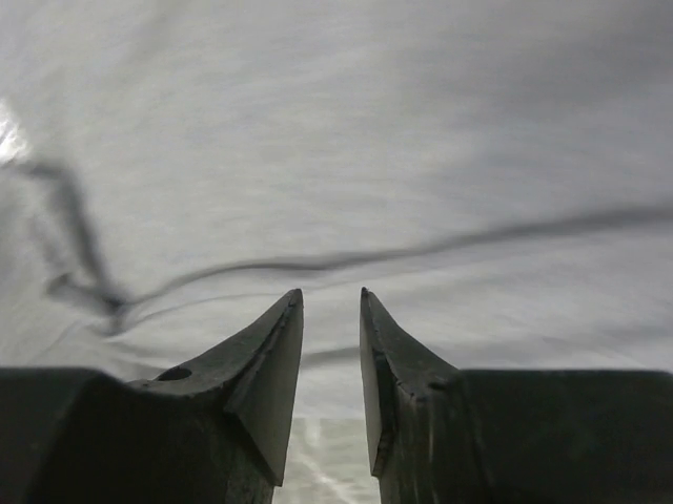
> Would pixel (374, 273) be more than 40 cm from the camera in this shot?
nope
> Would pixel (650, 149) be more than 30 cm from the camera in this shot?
nope
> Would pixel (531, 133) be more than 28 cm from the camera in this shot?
nope
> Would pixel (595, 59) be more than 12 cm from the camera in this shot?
yep
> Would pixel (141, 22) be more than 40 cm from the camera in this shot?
nope
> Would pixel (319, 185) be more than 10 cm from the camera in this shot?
yep
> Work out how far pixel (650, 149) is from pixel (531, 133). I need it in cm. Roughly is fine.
5
